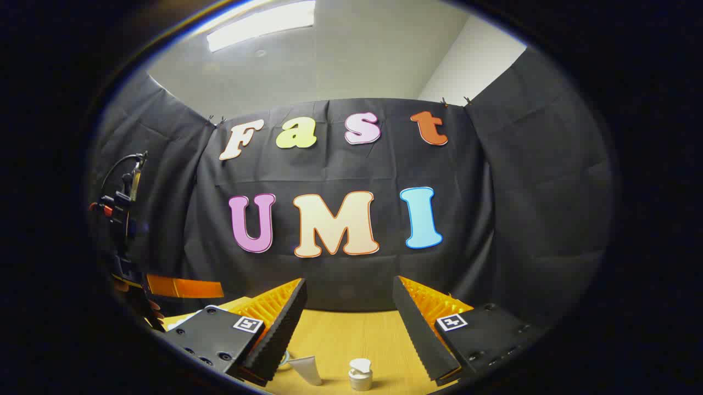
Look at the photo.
distance from camera to the spot at pixel (324, 219) - 0.762 m
the spot at pixel (359, 200) z-depth - 0.785 m
the spot at pixel (372, 212) / the spot at pixel (336, 321) distance - 0.593 m
depth to the spot at pixel (372, 212) - 0.765 m
measured depth of the spot at pixel (412, 191) - 0.774 m
direct distance the spot at pixel (412, 191)–the spot at pixel (228, 274) - 1.081 m
nearer the camera, the spot at pixel (228, 274) or the spot at pixel (336, 321) - the spot at pixel (336, 321)
the spot at pixel (385, 183) observed depth - 0.808 m
